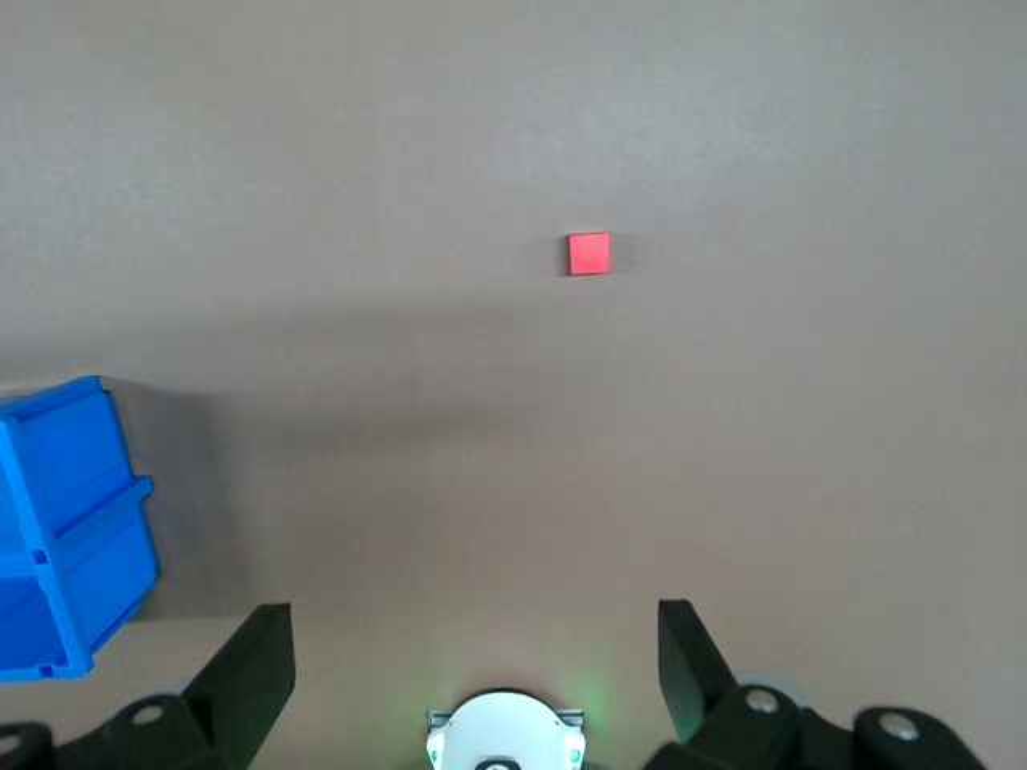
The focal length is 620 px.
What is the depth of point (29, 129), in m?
0.572
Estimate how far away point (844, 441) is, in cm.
63.0
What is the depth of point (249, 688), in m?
0.125
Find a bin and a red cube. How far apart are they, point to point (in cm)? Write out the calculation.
Bin: at (73, 530), depth ≈ 55.3 cm
Red cube: at (591, 254), depth ≈ 55.7 cm
Gap across the image ≈ 52.7 cm
Depth gap = 55.7 - 55.3 = 0.4 cm
Total distance = √(gap across the image² + depth gap²) = √(52.7² + 0.4²) = 52.7 cm
